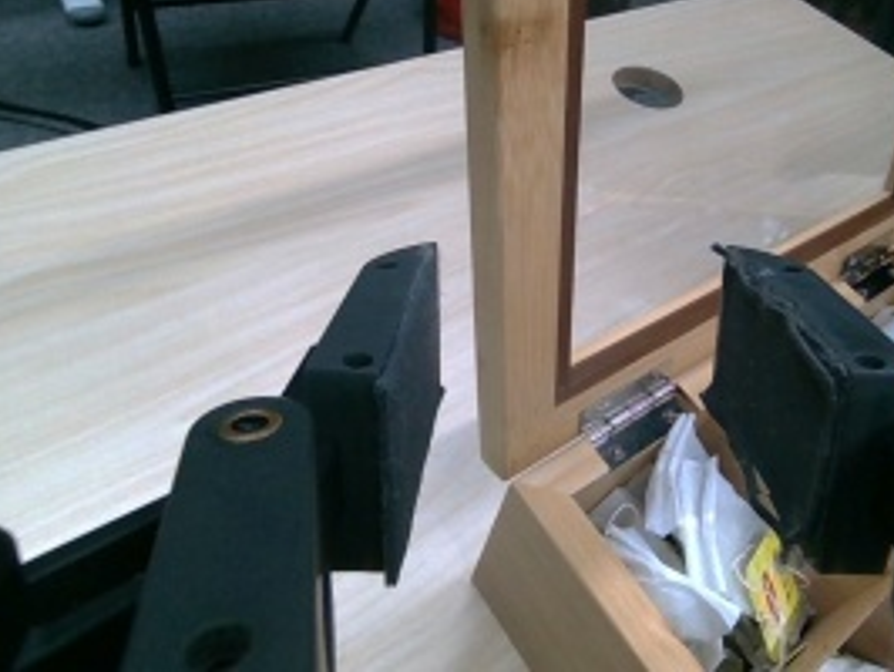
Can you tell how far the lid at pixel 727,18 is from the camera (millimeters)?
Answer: about 188 millimeters
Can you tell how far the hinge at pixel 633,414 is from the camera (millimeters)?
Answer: about 220 millimeters
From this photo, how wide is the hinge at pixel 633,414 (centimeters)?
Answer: about 1.8 centimeters
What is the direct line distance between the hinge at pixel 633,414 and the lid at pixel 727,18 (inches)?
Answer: about 4.5 inches
